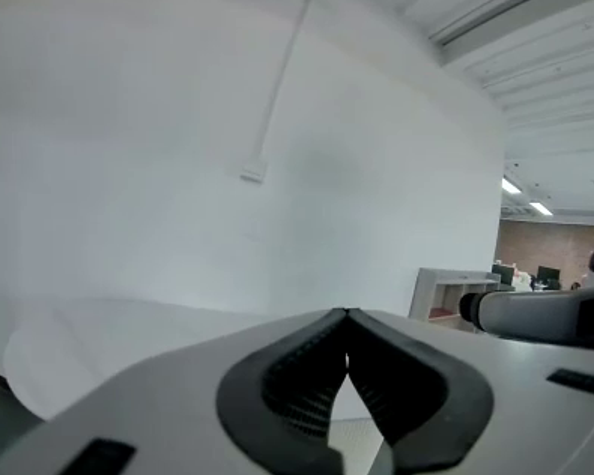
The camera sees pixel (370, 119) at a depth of 1021 mm.
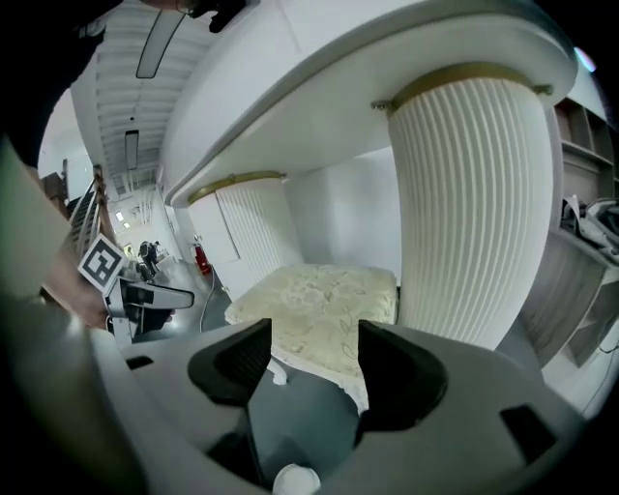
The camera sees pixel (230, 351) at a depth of 53 mm.
